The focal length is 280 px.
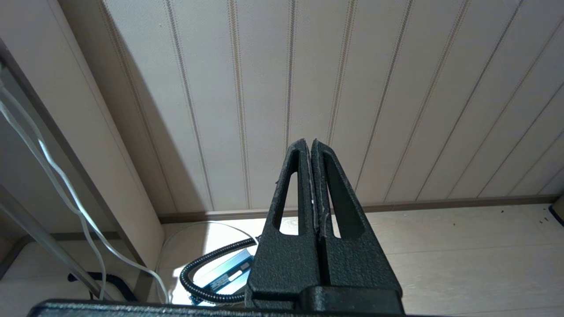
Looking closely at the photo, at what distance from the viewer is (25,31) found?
1.428ft

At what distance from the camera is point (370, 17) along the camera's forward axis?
61.1cm

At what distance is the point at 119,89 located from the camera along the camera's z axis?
0.683 meters

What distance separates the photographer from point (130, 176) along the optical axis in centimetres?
79.1

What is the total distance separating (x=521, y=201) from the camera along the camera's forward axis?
108.3cm

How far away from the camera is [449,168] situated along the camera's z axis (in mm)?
944

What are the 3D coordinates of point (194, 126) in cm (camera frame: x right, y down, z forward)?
(-24.2, -9.2, 77.4)

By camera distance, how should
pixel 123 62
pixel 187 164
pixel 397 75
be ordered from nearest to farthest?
pixel 123 62, pixel 397 75, pixel 187 164

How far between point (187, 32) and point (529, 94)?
89.8 centimetres

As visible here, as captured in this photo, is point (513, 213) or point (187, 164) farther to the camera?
point (513, 213)

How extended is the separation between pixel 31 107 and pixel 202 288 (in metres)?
0.631

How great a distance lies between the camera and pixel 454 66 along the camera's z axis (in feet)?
2.283

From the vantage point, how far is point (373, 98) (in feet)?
2.460

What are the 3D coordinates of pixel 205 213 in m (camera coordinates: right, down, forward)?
(-0.282, 0.195, 1.029)

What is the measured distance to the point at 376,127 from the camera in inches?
32.07

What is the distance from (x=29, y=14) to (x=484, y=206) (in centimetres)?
139.6

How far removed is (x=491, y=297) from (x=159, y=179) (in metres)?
1.071

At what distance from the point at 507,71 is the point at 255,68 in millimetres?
639

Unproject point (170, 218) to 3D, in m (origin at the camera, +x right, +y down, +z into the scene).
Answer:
(-0.410, 0.214, 1.028)

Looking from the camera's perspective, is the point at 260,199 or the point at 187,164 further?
the point at 260,199

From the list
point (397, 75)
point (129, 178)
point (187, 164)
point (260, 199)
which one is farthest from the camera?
point (260, 199)

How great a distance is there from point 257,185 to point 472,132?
68.4 centimetres

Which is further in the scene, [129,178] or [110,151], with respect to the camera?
[129,178]
